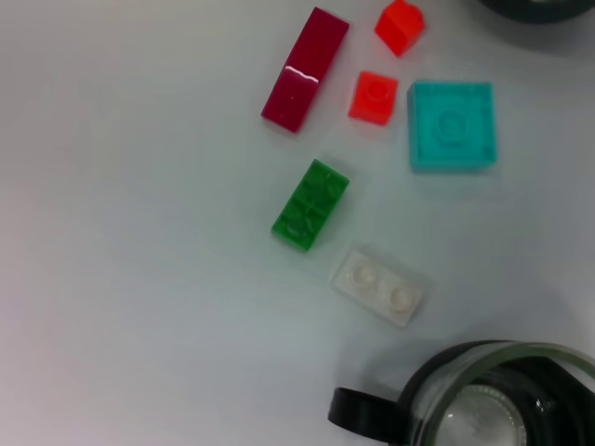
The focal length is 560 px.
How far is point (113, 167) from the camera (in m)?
0.215
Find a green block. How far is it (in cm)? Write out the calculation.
Position in the image: (312, 202)
Opposite edges: (288, 242), (332, 170)
Apparent size = √((332 − 288)² + (242 − 170)²) = 84 px
Actual size ≈ 3.2 cm
Distance from the camera = focal length × actual size / apparent size = 560 × 3.2 / 84 = 21.3 cm
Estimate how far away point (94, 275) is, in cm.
20.7
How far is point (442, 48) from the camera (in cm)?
23.9
